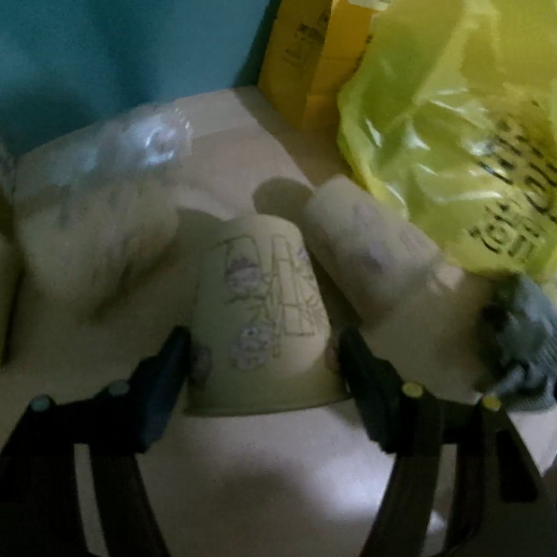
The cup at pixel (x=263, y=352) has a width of 50 mm.
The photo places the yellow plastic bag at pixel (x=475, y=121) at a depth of 129 mm.
